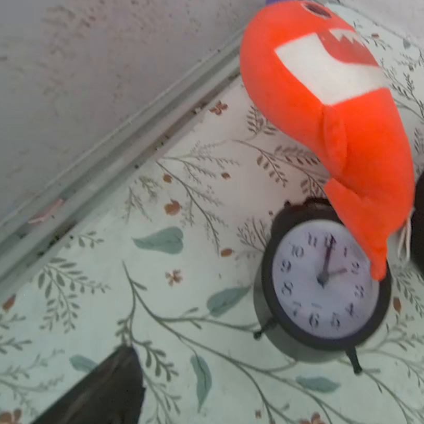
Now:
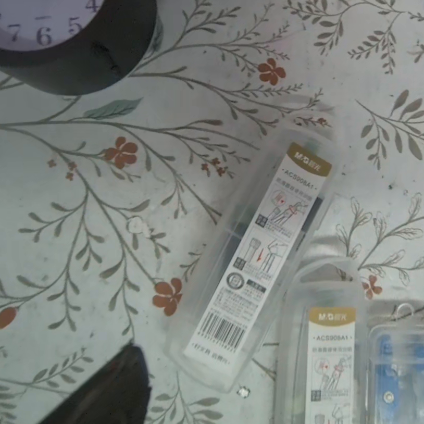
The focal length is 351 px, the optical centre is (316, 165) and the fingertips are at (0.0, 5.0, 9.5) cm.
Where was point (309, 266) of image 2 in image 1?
out of view
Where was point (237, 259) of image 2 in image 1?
out of view
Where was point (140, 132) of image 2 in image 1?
[333, 416]
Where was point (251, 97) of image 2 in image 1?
out of view
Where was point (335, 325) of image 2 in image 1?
out of view
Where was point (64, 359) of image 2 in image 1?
out of view
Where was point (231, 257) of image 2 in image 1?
out of view
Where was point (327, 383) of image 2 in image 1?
out of view
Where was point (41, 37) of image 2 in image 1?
[312, 320]
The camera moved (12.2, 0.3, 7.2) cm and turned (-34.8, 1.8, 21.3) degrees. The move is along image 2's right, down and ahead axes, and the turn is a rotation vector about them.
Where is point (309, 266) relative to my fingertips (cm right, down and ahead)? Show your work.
Same point in image 1: out of view, so can't triangulate
Depth by eye ~ 19.3 cm
Right of the camera ~ -0.4 cm
Down from the camera ~ 5.2 cm
Offset = (right, down, depth) - fingertips = (-0.4, 5.2, 19.3) - (0.0, 5.0, 9.5) = (-0.4, 0.2, 9.8) cm
Between the fingers? no
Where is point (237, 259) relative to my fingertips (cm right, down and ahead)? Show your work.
Same point in image 1: out of view, so can't triangulate
Depth by eye ~ 17.8 cm
Right of the camera ~ -4.0 cm
Down from the camera ~ 4.5 cm
Offset = (right, down, depth) - fingertips = (-4.0, 4.5, 17.8) - (0.0, 5.0, 9.5) = (-4.0, -0.5, 8.3) cm
Between the fingers? no
